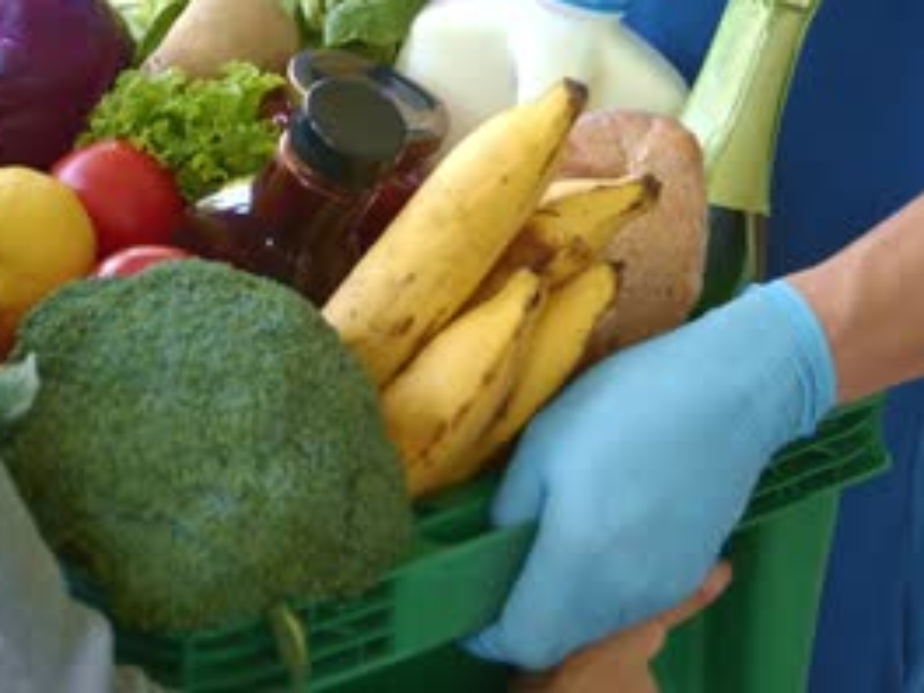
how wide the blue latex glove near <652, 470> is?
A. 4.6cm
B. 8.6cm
B
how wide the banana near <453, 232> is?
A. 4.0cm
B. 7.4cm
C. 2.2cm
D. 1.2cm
A
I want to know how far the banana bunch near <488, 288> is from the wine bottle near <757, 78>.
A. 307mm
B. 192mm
B
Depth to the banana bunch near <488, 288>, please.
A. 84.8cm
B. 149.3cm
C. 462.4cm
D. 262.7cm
B
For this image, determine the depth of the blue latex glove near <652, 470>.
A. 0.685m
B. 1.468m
B
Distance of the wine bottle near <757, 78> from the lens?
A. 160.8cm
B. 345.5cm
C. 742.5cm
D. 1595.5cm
A
